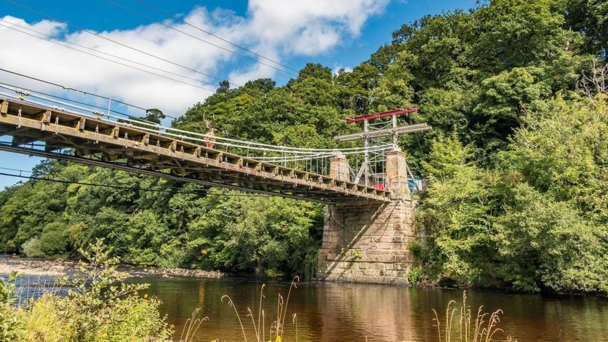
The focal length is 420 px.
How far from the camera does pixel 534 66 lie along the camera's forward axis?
28.4 meters

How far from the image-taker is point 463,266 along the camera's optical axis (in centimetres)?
2194

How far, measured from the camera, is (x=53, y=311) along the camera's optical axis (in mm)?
5188

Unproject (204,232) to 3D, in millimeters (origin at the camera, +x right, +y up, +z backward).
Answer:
(-7968, -4915, -33719)

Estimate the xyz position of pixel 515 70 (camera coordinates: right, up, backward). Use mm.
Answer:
(14004, 6641, -28016)

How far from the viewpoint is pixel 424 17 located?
50.1 meters

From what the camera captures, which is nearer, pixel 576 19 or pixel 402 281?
pixel 402 281

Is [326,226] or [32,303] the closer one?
[32,303]

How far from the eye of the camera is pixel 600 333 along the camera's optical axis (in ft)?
34.4

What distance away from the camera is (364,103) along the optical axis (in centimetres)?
4759

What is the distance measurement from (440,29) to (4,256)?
52.6m

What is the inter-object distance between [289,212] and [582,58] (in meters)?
21.5

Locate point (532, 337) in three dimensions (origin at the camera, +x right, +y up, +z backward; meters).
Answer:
(5.44, -3.98, -10.09)

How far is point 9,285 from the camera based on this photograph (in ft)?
13.0

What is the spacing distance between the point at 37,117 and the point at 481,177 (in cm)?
2176

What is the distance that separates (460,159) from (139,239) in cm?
2925

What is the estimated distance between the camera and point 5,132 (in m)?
11.6

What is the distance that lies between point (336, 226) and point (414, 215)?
491 centimetres

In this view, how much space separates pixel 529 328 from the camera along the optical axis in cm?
1118

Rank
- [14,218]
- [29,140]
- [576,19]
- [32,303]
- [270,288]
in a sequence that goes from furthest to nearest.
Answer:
[14,218], [576,19], [270,288], [29,140], [32,303]

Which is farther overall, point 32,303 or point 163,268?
point 163,268

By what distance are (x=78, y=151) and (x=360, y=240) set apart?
16.8 meters

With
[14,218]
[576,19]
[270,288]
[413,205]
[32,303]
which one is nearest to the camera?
[32,303]
